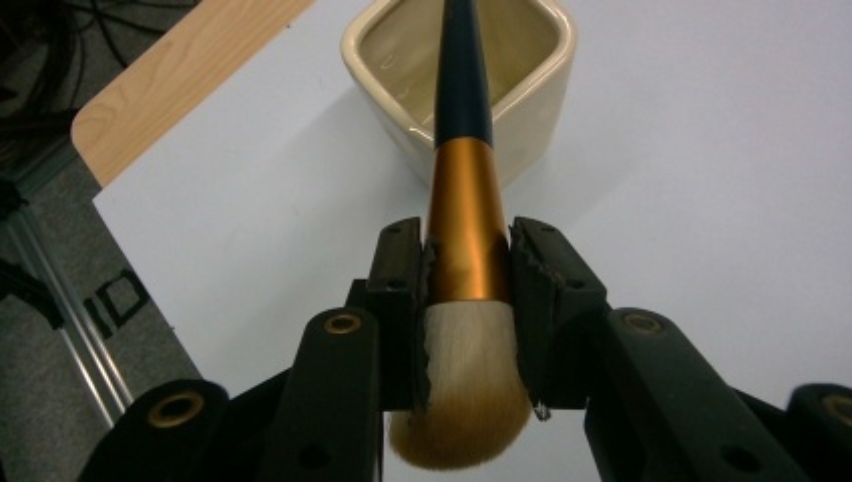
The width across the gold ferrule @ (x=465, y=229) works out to 18 mm.
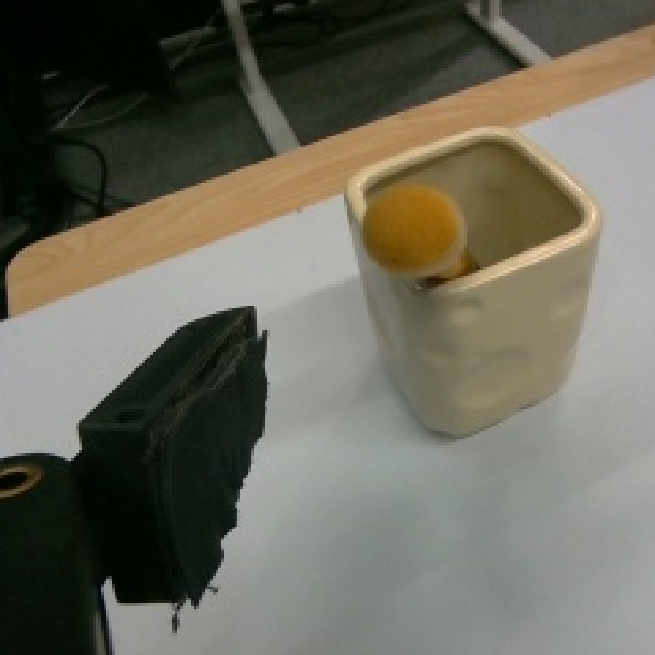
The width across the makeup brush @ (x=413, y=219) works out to 27 mm.
